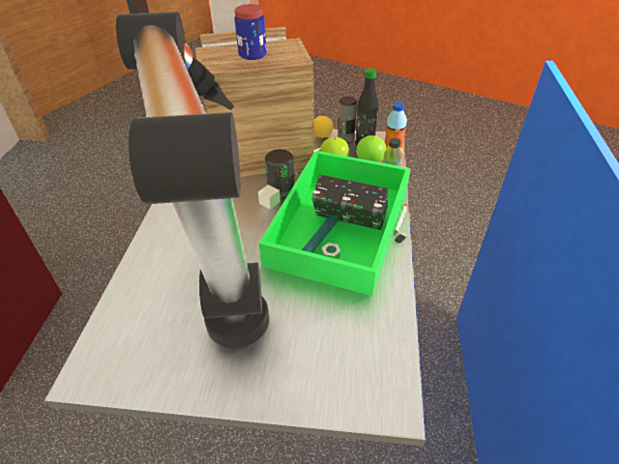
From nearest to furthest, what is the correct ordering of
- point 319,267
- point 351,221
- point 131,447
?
point 319,267
point 351,221
point 131,447

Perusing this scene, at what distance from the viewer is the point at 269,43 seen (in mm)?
1229

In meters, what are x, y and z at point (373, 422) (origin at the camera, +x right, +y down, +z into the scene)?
(0.110, 0.328, 0.800)

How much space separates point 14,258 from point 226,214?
1.670 meters

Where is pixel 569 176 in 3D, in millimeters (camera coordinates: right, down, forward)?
(613, -131, 1100)

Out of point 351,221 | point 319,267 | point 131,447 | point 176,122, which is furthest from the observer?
point 131,447

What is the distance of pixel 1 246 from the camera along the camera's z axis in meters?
1.799

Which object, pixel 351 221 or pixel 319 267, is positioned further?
pixel 351 221

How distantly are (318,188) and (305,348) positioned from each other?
1.278ft

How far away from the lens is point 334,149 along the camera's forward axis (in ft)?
4.252

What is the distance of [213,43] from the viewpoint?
4.366 feet

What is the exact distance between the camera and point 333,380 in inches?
33.78

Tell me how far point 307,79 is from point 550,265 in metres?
0.766

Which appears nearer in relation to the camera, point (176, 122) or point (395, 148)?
point (176, 122)

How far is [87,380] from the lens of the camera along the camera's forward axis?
86.2 centimetres

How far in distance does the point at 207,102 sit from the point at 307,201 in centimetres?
35.0

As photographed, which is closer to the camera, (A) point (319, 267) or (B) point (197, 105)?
(B) point (197, 105)

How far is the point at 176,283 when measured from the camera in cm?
103.0

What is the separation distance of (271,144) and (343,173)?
0.698 ft

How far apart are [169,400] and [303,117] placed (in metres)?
0.759

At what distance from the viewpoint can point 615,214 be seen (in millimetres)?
898

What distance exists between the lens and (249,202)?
1.231m

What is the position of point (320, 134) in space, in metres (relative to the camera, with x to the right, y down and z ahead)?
(0.034, -0.297, 1.423)
